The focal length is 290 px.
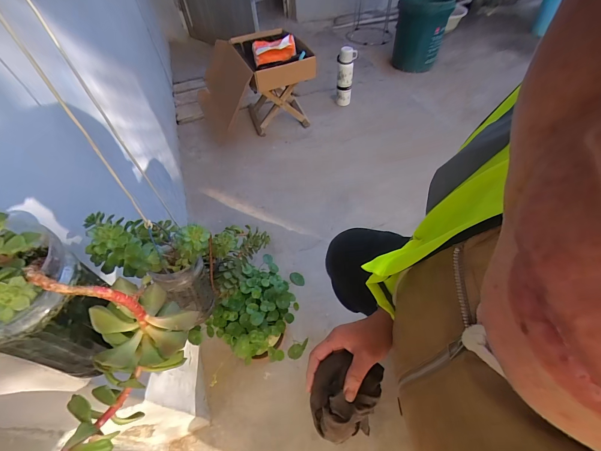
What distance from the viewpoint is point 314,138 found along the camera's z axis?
1.452 metres

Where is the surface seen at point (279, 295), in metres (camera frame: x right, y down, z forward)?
(-0.048, 0.161, 0.671)

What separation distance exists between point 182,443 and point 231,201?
0.774 meters

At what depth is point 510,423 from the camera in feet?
0.534

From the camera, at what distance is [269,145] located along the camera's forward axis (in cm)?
138.7

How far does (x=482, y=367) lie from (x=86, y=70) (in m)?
0.775

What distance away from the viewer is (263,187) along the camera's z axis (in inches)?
47.52

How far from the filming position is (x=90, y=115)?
54.2cm

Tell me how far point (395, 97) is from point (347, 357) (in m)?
1.661

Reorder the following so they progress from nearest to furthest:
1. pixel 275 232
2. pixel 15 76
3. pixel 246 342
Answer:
pixel 15 76 → pixel 246 342 → pixel 275 232

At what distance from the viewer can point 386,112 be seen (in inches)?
62.58

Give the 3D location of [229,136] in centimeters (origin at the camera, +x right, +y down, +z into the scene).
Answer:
(-33.6, -41.9, 137.5)

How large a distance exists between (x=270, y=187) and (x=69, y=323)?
1.046 m

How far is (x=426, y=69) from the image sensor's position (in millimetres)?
1976

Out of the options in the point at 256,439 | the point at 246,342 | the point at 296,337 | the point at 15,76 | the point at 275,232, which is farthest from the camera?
the point at 275,232

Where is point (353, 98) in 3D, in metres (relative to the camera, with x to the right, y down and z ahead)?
(0.301, -0.719, 1.648)

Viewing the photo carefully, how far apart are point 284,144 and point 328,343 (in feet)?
3.776

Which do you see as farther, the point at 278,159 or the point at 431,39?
the point at 431,39

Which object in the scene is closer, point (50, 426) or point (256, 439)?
point (50, 426)

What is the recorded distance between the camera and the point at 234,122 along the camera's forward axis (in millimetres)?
1473

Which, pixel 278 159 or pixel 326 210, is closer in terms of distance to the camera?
pixel 326 210

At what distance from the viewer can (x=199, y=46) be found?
7.175ft

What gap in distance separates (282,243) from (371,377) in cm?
65.3
